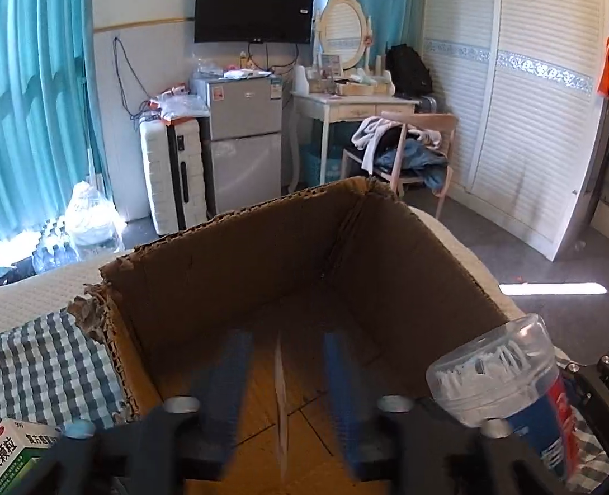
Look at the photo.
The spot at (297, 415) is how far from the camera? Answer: About 11.2 inches
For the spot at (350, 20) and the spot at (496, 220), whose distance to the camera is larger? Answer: The spot at (496, 220)
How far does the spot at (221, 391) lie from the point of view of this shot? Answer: About 3.3 inches
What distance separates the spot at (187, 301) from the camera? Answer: About 9.4 inches
